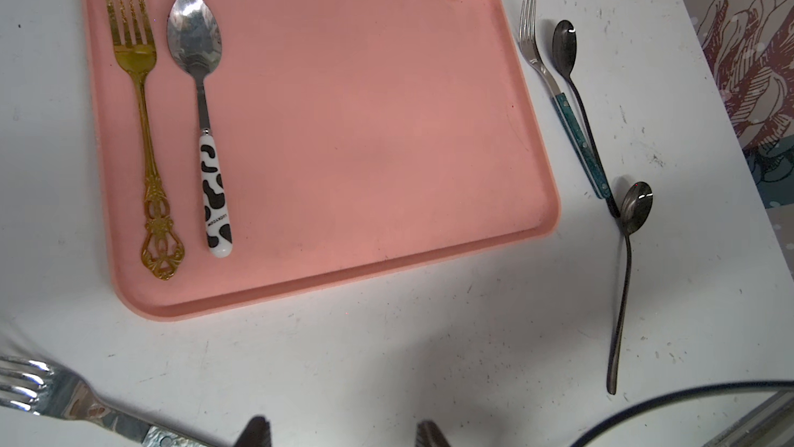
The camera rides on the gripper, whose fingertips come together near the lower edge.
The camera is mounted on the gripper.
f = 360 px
Q1. L/R offset to the spoon seen at (192, 29) from the tips?
A1. Best guess: 11.2 cm left.

Q2. Quick check: fingertips to the silver fork seen at (34, 387), along the approach axis, how far?
A2. Estimated 8.4 cm.

Q3. What left/right and up/down correction puts the gold fork seen at (135, 52) dead ahead of the jaws?
A3. Roughly 15.1 cm left and 7.6 cm up.

Q4. Does the hand's line of travel pass the pink tray seen at (383, 157) at a distance of 1 cm or less? Return a boolean.
A4. false

